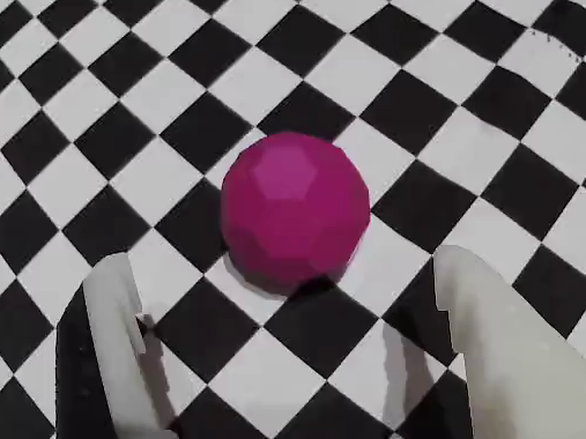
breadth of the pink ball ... 3.2 cm
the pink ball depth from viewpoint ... 12.5 cm
